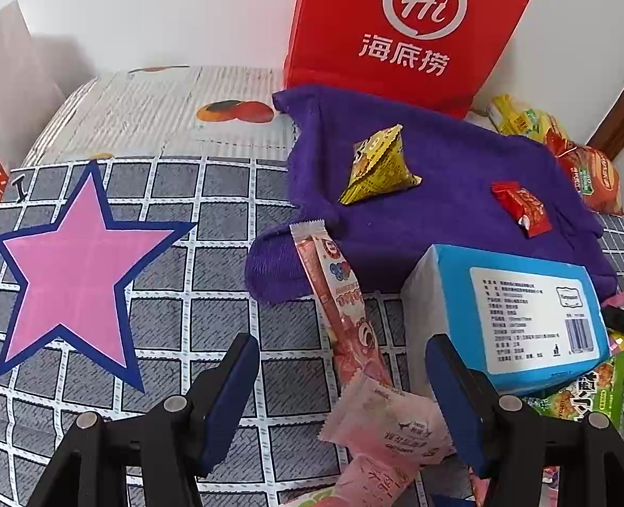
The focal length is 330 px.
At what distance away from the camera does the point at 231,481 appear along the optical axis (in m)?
0.14

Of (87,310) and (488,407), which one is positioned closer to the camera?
(488,407)

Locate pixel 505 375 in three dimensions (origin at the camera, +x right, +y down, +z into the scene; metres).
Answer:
(0.100, 0.064, 0.139)

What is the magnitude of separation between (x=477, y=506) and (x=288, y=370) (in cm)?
15.3

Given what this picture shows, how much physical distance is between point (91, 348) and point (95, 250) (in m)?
0.07

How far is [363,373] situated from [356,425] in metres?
0.03

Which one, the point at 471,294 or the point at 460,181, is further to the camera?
the point at 460,181

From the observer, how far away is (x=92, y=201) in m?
0.22

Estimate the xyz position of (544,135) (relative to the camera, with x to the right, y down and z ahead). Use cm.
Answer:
(34.6, -18.3, 37.4)

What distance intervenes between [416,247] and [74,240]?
0.876 feet

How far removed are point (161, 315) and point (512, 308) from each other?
0.21m

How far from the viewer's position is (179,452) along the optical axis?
0.190 ft

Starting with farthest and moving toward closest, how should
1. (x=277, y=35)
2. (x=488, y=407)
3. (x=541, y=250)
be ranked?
(x=277, y=35)
(x=541, y=250)
(x=488, y=407)

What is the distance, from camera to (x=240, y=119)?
1.015 feet

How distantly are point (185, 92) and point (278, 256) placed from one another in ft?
0.88

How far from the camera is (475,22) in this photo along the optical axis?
23.6 cm

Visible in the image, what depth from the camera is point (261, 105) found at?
33.2cm

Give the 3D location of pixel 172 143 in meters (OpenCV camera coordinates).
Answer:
(-0.131, -0.101, 0.270)

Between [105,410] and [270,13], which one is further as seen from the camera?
[270,13]

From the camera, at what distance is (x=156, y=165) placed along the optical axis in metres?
0.24

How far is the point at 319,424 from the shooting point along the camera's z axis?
165mm

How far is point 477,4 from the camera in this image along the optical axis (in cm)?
21.7

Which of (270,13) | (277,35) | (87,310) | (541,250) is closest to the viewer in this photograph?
(87,310)
